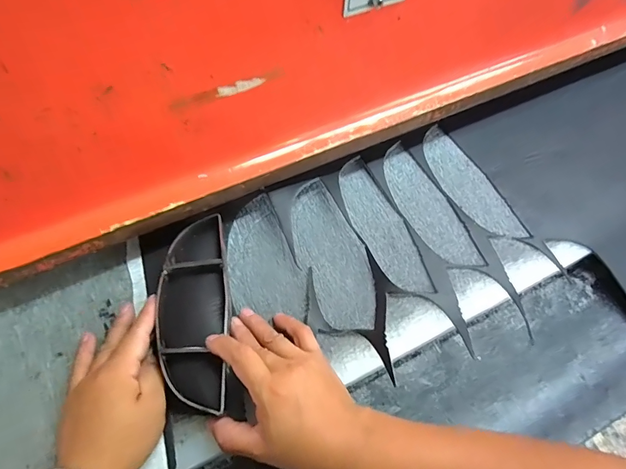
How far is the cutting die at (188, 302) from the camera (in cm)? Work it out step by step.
Endpoints: (208, 215), (199, 410)
Physical size ~ 18.3 cm
Size in the image = sqrt((208 - 199)**2 + (410 - 215)**2) = 195 px
Focal length ~ 400 px
Depth = focal length * physical size / size in the image = 400 * 18.3 / 195 = 37.5 cm
